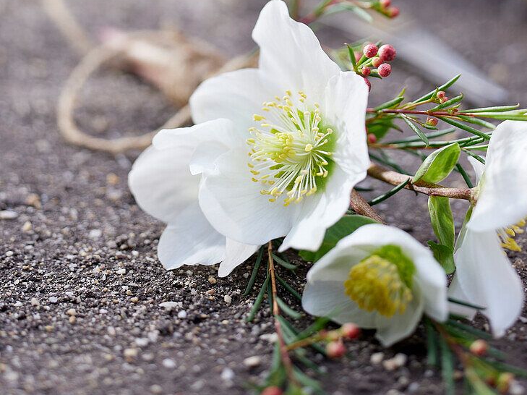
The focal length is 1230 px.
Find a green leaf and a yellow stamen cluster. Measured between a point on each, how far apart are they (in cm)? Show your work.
Green leaf: pixel (335, 235), depth ≈ 40.4 cm
Yellow stamen cluster: pixel (289, 148), depth ≈ 40.7 cm
Offset in the image plane ≈ 3.2 cm
Depth offset = 40.7 - 40.4 = 0.3 cm
Total distance = sqrt(offset in the image plane^2 + depth offset^2) = sqrt(3.2^2 + 0.3^2) = 3.2 cm
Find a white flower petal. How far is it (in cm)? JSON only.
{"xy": [516, 173], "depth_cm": 37.9}
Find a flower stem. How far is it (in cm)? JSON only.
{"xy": [277, 320], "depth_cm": 40.4}
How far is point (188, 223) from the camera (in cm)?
42.6
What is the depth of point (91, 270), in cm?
44.7
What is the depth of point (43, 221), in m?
0.474
